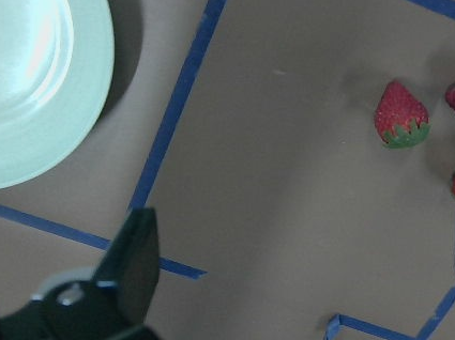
Q1. Should the end effector go left or right so it's aligned with the strawberry at (403, 126)? Tell me briefly.
A1. For the strawberry at (403, 126), it's right.

Q2. Should the end effector go left or right so it's aligned with the pale mint-green plate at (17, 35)? Tell me briefly.
A2. For the pale mint-green plate, it's left.

Q3. Ignoring left-right and up-down, how far ahead of the fingers along the tool axis is the strawberry at (403, 126)? Tell me briefly.
A3. 12.8cm in the pointing direction.

